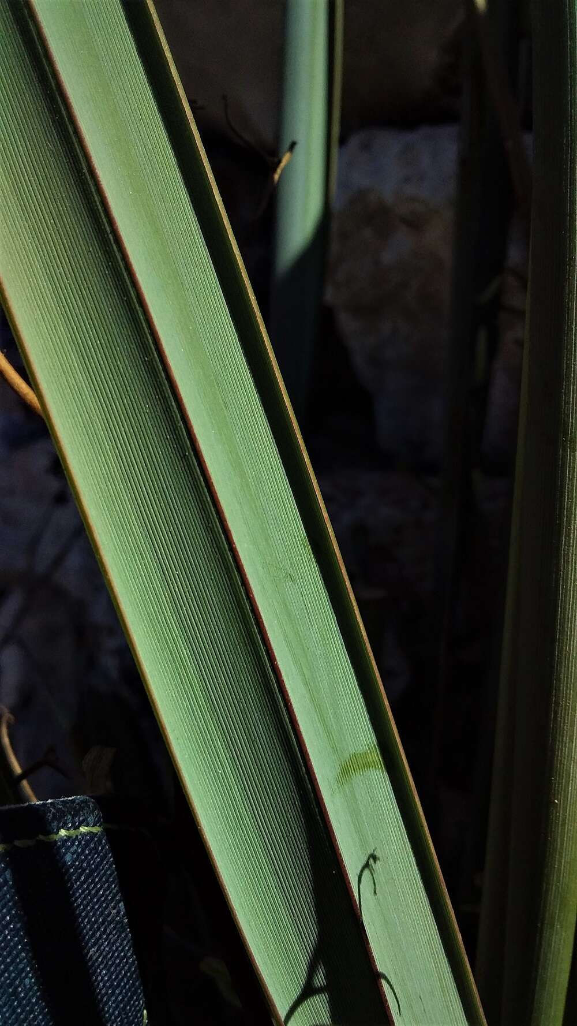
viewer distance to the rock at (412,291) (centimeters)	64
